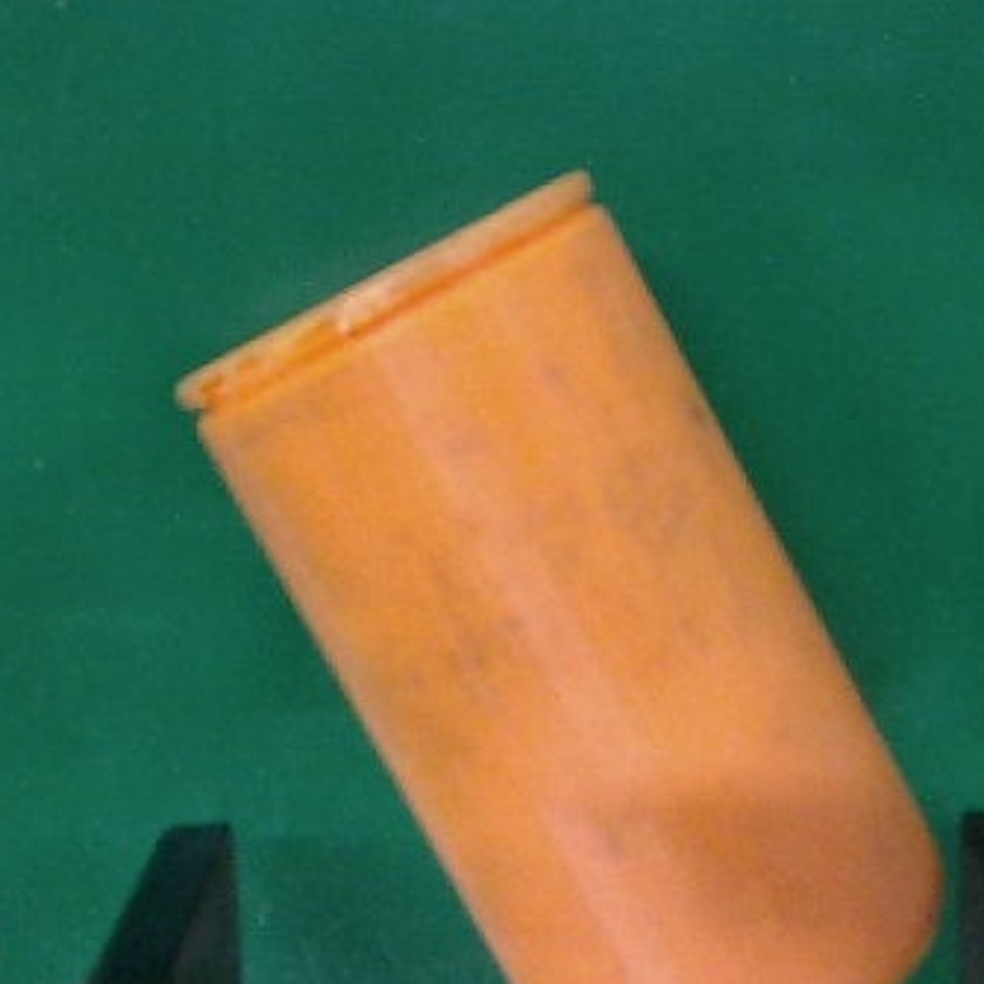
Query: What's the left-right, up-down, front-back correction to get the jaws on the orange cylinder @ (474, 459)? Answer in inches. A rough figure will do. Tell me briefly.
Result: Should be 1 inch left, 2 inches up and 1 inch back.
